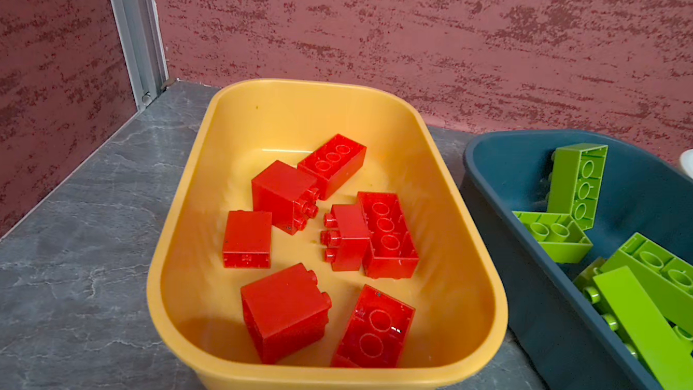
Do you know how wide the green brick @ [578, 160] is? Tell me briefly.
Around 3.9 centimetres, I'd say.

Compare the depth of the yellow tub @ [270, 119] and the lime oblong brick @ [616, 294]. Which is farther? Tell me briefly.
That would be the yellow tub.

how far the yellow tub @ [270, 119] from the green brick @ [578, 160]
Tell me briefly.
That's roughly 24.8 centimetres.

